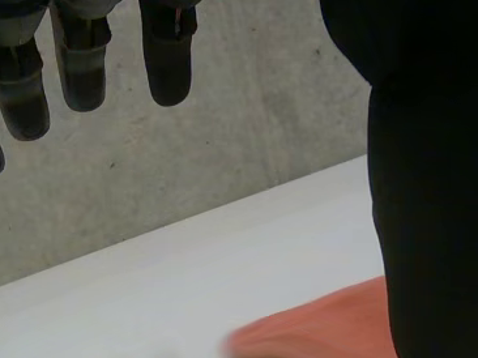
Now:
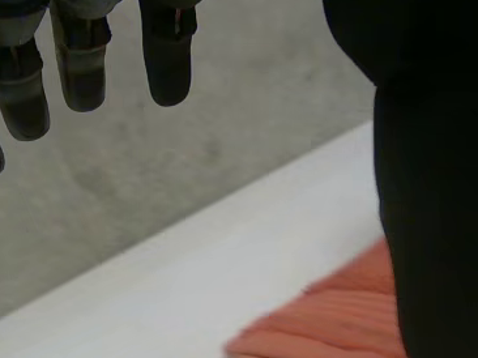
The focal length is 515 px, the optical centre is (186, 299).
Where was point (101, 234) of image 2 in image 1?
[275, 159]
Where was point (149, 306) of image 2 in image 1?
[325, 230]
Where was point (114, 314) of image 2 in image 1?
[288, 233]
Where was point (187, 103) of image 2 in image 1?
hidden
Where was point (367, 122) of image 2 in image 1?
out of view
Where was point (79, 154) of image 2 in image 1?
[271, 75]
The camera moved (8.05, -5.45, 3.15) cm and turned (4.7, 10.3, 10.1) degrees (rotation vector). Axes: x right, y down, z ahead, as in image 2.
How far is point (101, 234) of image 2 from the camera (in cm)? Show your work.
Match in image 1: (275, 159)
Lens distortion: small
With the camera's turn undone = (275, 159) rotated by (-4.7, -10.3, -10.1) degrees = (160, 200)
Shift in x = 160 - 101 = 59 px
Pixels from centre = 160 - 186 = -26 px
Depth = (focal length × move right - pixels from centre × move ahead) / shift = (515 × 8.05 - (-26) × 3.15) / 59 = (4145.75 - (-81.9)) / 59 = 4227.65 / 59 = 71.7 cm
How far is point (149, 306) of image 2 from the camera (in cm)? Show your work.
Match in image 1: (325, 230)
Lens distortion: small
With the camera's turn undone = (325, 230) rotated by (-4.7, -10.3, -10.1) degrees = (219, 260)
Shift in x = 219 - 149 = 70 px
Pixels from centre = 219 - 186 = 33 px
Depth = (focal length × move right - pixels from centre × move ahead) / shift = (515 × 8.05 - 33 × 3.15) / 70 = (4145.75 - 103.95) / 70 = 4041.8 / 70 = 57.7 cm
